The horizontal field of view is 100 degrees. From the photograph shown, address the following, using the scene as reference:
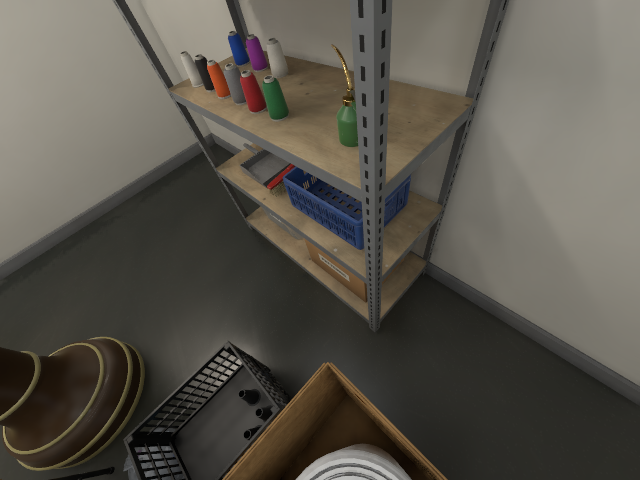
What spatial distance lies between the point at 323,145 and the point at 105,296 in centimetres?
185.0

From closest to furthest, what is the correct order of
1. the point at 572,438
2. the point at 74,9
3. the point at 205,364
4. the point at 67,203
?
the point at 205,364 < the point at 572,438 < the point at 74,9 < the point at 67,203

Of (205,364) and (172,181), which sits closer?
(205,364)

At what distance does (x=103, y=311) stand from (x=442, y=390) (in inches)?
77.23

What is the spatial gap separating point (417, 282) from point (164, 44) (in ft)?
7.985

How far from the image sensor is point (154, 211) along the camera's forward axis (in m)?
2.174

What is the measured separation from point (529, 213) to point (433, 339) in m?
0.711

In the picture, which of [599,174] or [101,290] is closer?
[599,174]

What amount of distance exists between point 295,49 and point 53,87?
5.701 feet

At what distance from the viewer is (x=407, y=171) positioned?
0.635 m

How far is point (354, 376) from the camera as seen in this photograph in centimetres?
123.1

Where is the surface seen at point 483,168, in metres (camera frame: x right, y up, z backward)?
(0.517, 0.226, -0.847)

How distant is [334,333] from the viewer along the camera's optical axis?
136.0cm

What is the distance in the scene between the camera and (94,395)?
1163 mm

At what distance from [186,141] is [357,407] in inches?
98.23

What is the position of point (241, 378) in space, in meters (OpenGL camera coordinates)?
(-0.317, -0.560, -1.084)

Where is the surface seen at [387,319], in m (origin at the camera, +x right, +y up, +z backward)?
(0.342, -0.403, -1.357)

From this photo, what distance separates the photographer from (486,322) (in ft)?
4.174

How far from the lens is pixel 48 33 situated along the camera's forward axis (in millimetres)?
1594

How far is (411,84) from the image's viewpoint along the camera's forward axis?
82.5 cm

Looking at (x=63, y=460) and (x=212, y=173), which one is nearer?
(x=63, y=460)

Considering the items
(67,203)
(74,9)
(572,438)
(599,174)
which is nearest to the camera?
(599,174)

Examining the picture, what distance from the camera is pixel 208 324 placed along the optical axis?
1.506 m
